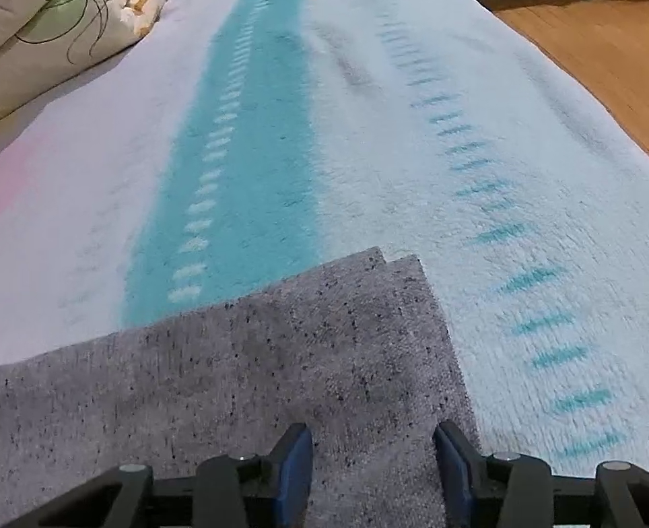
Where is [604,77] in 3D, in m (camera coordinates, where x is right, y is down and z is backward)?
(0.627, -0.453, -0.975)

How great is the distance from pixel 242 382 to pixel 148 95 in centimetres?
41.7

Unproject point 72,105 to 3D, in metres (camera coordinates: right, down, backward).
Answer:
(-0.323, -0.210, -0.564)

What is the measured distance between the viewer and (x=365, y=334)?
189 millimetres

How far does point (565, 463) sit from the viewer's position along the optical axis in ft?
0.500

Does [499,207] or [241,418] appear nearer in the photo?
[241,418]

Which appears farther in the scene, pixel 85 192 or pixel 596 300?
pixel 85 192

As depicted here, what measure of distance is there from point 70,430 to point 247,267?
0.126m

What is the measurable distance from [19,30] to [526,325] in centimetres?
66.9

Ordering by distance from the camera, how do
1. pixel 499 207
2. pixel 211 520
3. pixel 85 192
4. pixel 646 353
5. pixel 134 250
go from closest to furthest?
pixel 211 520
pixel 646 353
pixel 499 207
pixel 134 250
pixel 85 192

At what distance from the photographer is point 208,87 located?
462mm

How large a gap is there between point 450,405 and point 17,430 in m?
0.200

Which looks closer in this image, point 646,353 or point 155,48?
point 646,353

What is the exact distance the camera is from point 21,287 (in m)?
0.333

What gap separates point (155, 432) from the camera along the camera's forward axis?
0.599 feet

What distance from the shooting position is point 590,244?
0.727 feet

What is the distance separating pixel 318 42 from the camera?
466mm

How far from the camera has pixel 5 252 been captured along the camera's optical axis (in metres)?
0.381

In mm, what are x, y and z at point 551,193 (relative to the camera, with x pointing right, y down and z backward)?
(123, -41, -254)

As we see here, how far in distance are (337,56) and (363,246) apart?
255 millimetres

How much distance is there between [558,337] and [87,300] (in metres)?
0.270

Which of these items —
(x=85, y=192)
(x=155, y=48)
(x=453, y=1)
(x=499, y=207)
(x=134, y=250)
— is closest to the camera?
(x=499, y=207)

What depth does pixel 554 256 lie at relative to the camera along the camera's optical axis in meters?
0.223
